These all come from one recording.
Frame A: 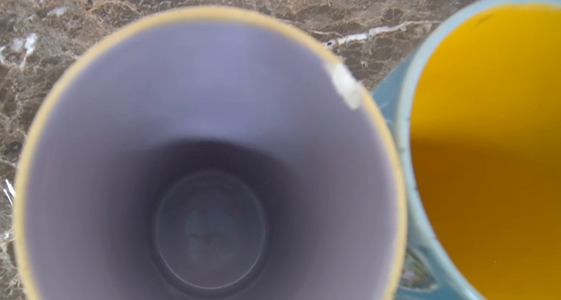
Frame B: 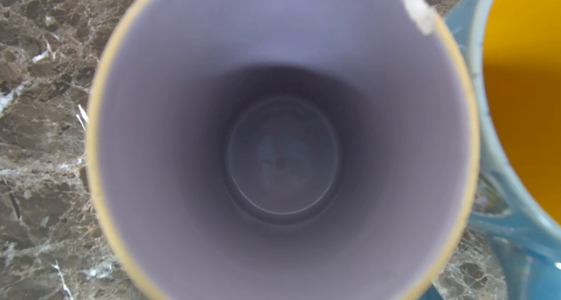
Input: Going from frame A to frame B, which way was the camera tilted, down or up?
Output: Down.
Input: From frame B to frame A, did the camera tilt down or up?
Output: Up.
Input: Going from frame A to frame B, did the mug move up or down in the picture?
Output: Up.
